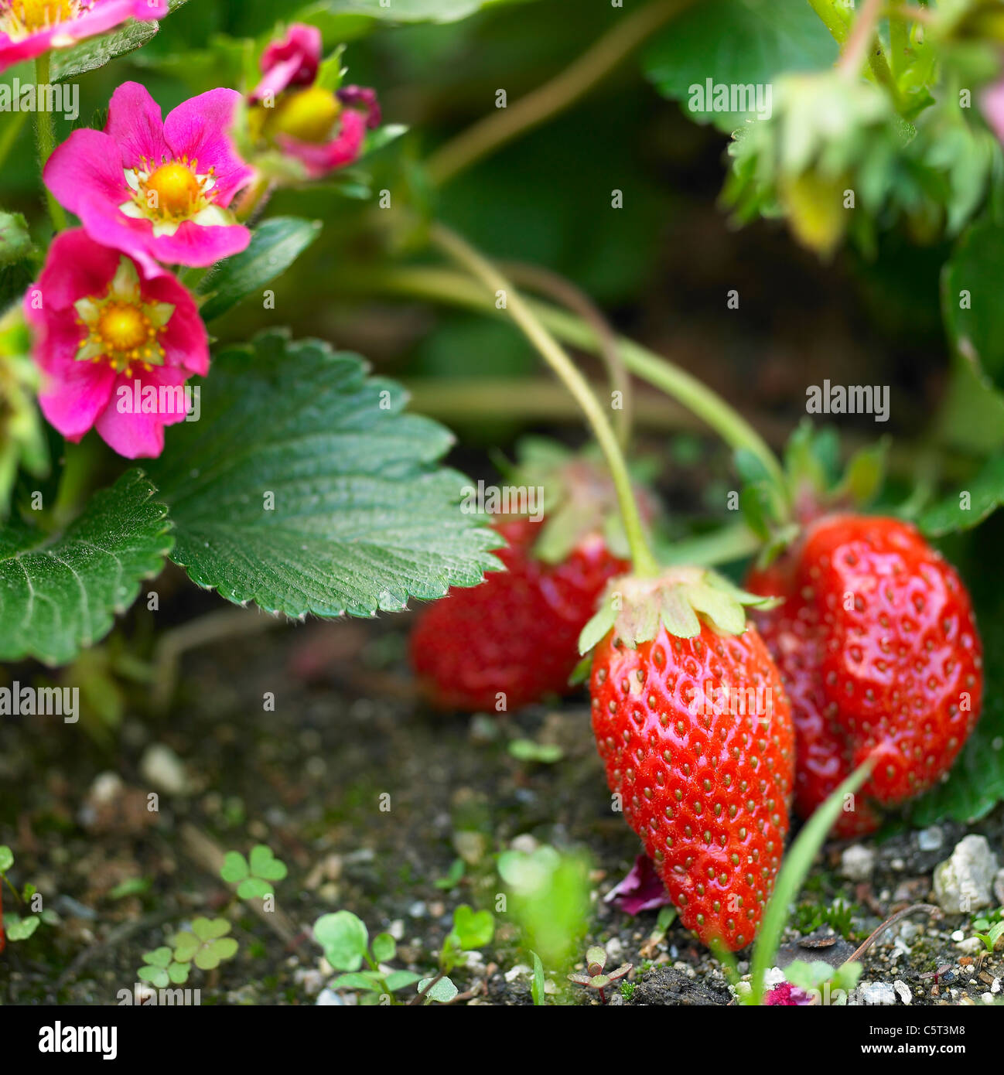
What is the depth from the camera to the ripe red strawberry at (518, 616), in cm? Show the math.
Edge pixels: (547, 522), (454, 709)
Physical size parallel to the image plane ≈ 2.9 cm
Apparent size = √((547 - 454)² + (709 - 522)²) = 209 px
Focal length ≈ 3710 px
Depth = focal length × physical size / apparent size = 3710 × 2.9 / 209 = 51.5 cm
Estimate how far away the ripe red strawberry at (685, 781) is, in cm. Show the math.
Edge pixels: (675, 567), (733, 950)
Physical size parallel to the image plane ≈ 4.9 cm
Apparent size = √((733 - 675)² + (950 - 567)²) = 387 px
Depth = focal length × physical size / apparent size = 3710 × 4.9 / 387 = 47.0 cm
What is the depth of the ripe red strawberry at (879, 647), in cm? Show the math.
Edge pixels: (837, 514), (902, 802)
Physical size parallel to the image plane ≈ 3.9 cm
Apparent size = √((902 - 837)² + (802 - 514)²) = 295 px
Depth = focal length × physical size / apparent size = 3710 × 3.9 / 295 = 49.0 cm
